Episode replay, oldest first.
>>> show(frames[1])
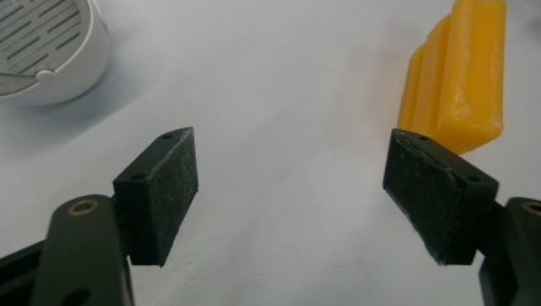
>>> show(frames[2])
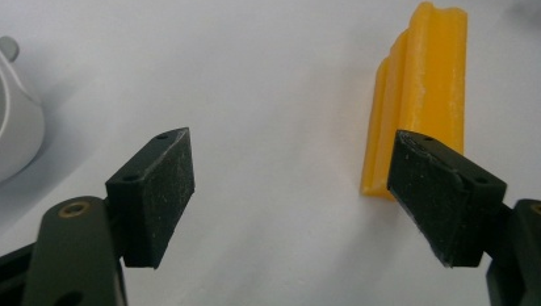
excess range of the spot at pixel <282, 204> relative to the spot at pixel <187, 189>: 97 millimeters
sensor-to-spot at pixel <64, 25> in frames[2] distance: 244 millimeters
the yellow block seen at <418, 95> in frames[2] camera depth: 149 millimeters
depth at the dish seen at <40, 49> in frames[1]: 181 millimeters
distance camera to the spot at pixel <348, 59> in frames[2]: 234 millimeters
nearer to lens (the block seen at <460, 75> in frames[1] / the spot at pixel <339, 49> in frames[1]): the block seen at <460, 75> in frames[1]
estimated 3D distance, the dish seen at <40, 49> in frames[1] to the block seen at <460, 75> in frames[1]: 257 millimeters
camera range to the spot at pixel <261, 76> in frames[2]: 229 millimeters
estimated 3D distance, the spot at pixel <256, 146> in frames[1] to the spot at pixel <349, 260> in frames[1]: 100 millimeters
